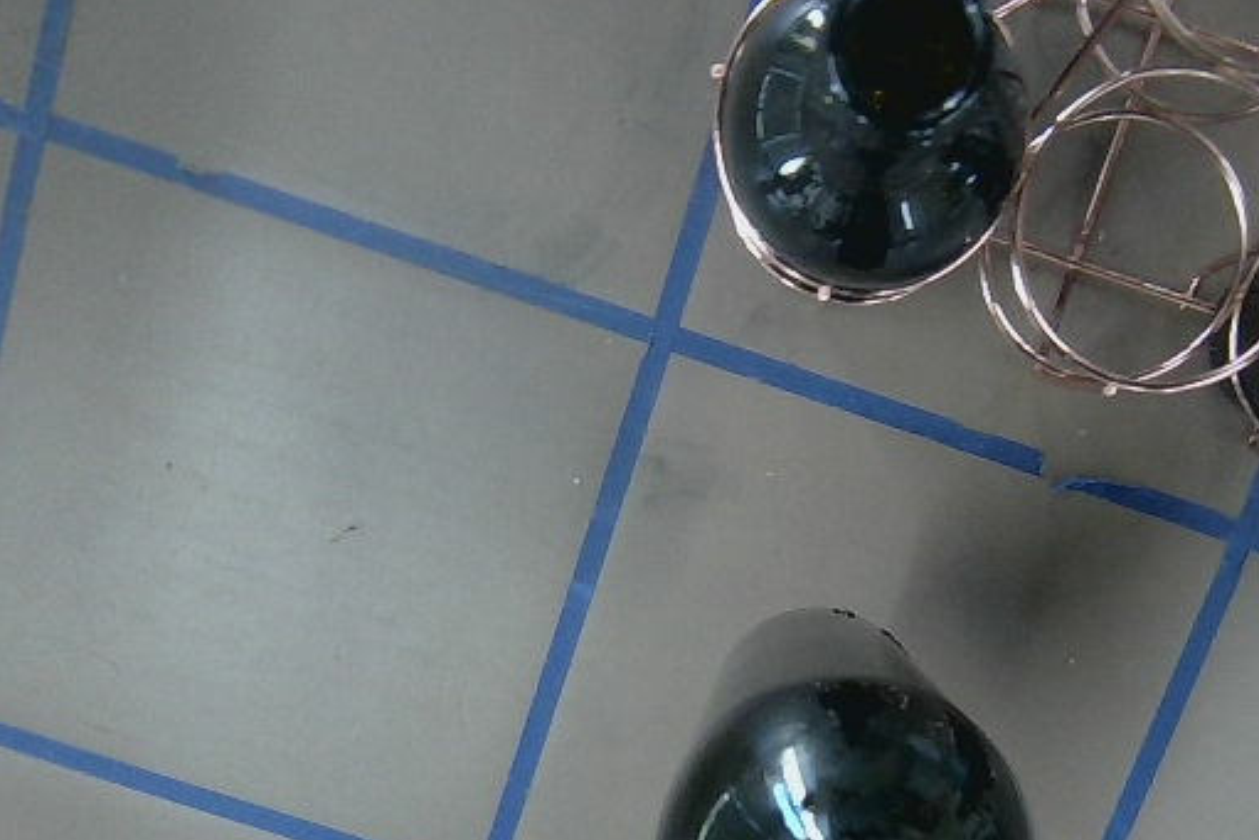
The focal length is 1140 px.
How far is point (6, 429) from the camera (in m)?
0.44
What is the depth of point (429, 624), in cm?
45.5
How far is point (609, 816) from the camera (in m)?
0.47
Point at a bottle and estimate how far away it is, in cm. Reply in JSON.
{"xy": [870, 129], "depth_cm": 17.8}
